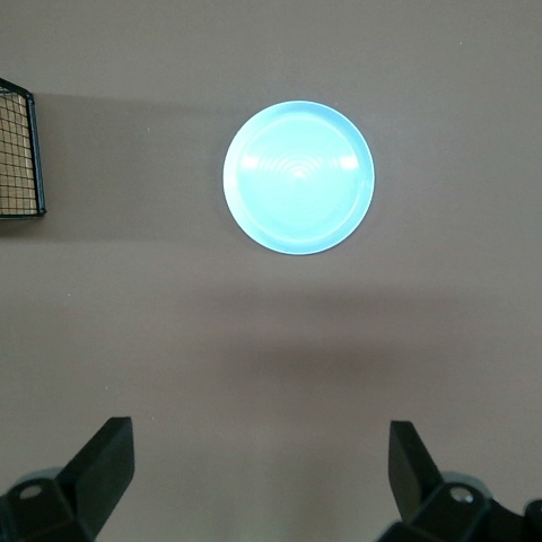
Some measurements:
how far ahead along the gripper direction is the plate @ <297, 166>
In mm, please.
403 millimetres
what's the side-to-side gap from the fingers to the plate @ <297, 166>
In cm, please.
1.9 centimetres to the right
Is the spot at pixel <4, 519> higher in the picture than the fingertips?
no
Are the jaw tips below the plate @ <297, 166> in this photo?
yes
